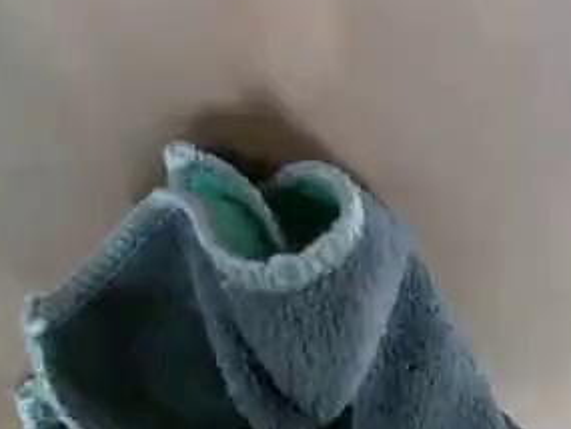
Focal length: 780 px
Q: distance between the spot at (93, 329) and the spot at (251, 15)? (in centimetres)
6.3
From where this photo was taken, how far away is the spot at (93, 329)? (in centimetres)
14.3
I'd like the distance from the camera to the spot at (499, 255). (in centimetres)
18.3
